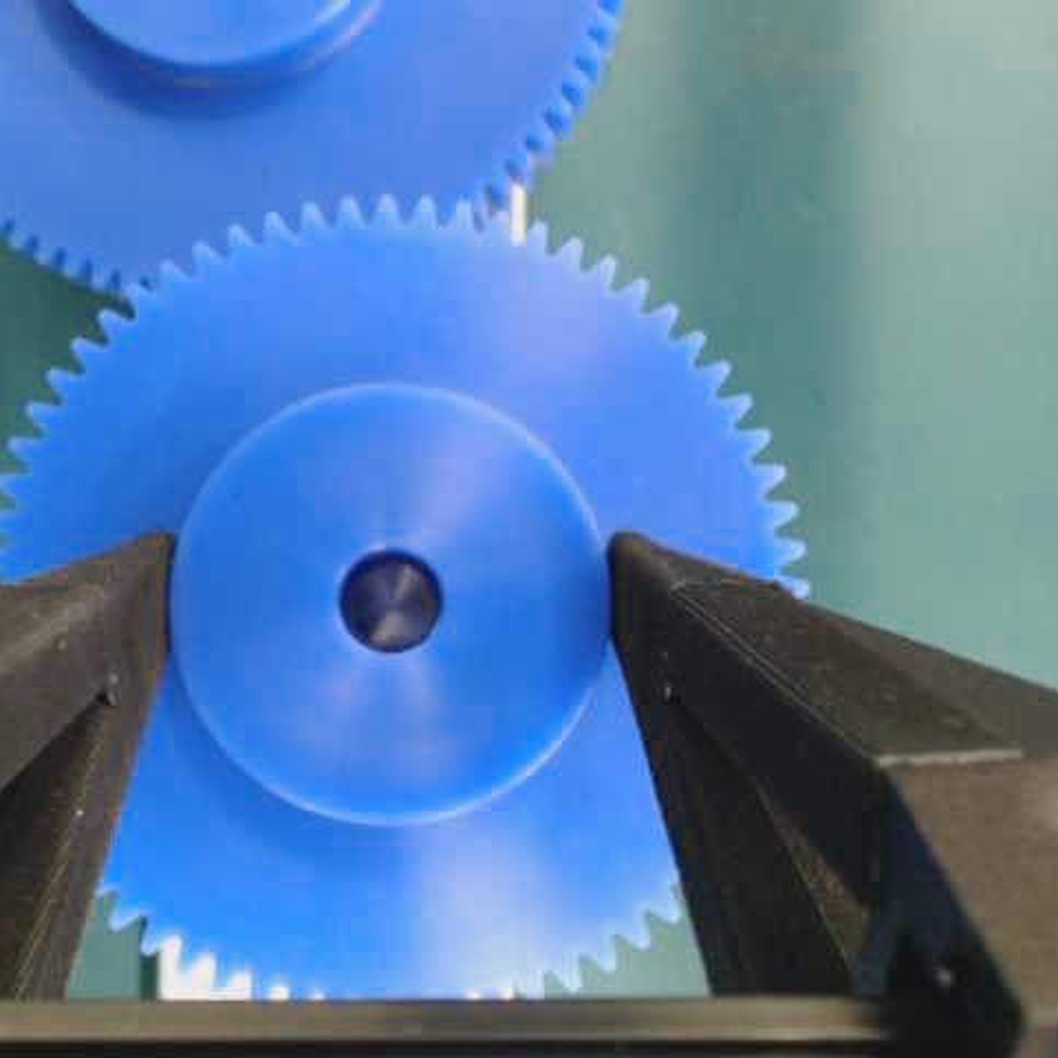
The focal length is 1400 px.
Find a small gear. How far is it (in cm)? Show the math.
Pixel: (391, 417)
Edges: (272, 217), (549, 970)
Size in the image = √((549 − 272)² + (970 − 217)²) = 802 px
Actual size ≈ 9.5 cm
Distance = focal length × actual size / size in the image = 1400 × 9.5 / 802 = 16.6 cm
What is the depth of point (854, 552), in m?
0.233
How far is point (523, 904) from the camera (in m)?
0.165
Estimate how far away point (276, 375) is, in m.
0.166
